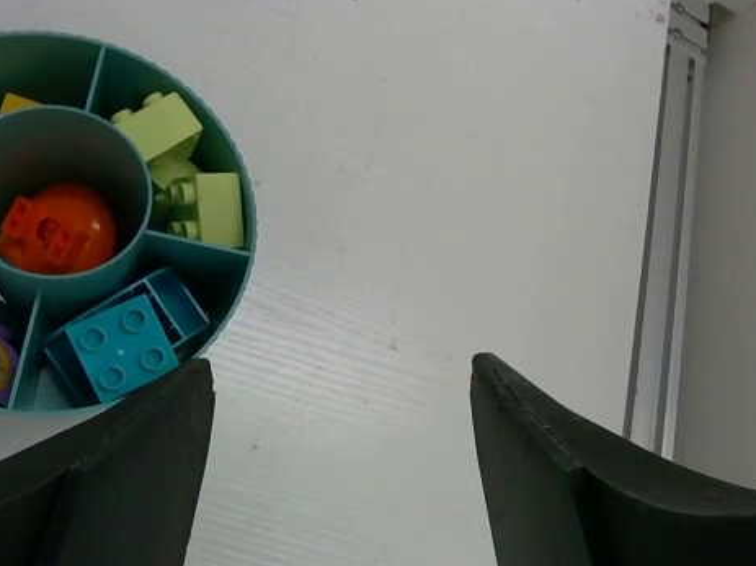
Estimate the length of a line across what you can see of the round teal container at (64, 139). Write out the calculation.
Actual span ~ 15.2 cm
Edge pixels: (47, 33), (47, 411)
Span in pixels = 411 - 33 = 378 px
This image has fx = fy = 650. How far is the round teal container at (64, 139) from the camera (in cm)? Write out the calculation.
Depth = focal length * actual span / span in pixels = 650 * 15.2 / 378 = 26.1 cm
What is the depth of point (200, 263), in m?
0.271
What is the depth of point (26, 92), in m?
0.275
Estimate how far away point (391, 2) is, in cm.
43.9
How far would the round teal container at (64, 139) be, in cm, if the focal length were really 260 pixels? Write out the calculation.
Depth = focal length * actual span / span in pixels = 260 * 15.2 / 378 = 10.5 cm
